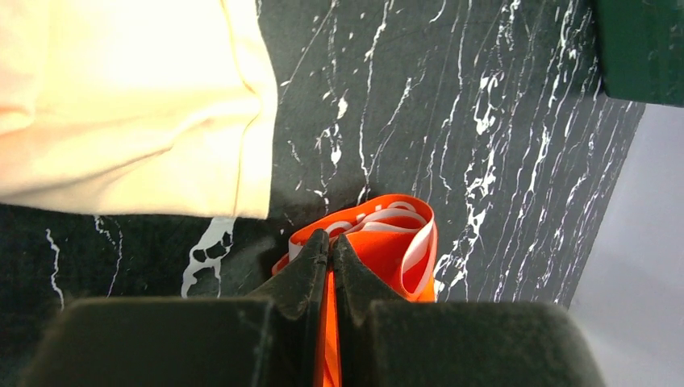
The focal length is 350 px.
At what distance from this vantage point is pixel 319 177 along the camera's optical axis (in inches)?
6.40

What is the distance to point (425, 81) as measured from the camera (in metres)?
0.192

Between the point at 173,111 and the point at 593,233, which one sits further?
the point at 593,233

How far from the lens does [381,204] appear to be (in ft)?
0.551

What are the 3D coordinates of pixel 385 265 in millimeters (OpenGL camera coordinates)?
(21, -29, -149)

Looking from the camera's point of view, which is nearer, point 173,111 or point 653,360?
point 173,111

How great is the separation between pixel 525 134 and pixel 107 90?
0.305 m

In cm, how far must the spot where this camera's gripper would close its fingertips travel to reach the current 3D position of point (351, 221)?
1.9

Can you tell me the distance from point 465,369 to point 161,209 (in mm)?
107

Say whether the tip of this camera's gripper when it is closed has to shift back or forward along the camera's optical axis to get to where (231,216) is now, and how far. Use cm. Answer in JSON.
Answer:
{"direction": "back", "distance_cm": 1.8}

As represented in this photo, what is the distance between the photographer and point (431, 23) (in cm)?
18.1

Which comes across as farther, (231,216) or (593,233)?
(593,233)

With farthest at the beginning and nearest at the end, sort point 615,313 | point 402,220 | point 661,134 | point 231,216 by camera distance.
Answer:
point 615,313
point 661,134
point 402,220
point 231,216

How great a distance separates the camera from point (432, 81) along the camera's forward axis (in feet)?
0.641

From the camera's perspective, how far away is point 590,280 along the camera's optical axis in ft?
2.235

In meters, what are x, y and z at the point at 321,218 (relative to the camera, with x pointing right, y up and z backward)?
(-0.007, -0.010, -0.171)

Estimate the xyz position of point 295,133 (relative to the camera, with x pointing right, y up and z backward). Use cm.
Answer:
(-1.7, 2.7, -14.7)

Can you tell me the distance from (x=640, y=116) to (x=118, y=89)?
0.747 m

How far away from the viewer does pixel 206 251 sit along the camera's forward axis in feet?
0.447

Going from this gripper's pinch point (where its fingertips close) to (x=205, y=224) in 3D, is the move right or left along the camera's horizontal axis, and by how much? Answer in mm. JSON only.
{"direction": "left", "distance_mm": 47}

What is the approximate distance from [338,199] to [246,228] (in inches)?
1.97

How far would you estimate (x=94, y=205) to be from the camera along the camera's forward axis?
98 mm

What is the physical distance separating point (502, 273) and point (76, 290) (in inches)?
14.34

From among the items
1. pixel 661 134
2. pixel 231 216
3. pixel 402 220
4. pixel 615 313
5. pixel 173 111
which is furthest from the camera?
pixel 615 313

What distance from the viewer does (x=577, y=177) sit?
1.442 feet

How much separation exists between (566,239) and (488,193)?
303 millimetres

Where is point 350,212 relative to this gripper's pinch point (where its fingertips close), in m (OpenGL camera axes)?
(0.009, 0.010, -0.016)
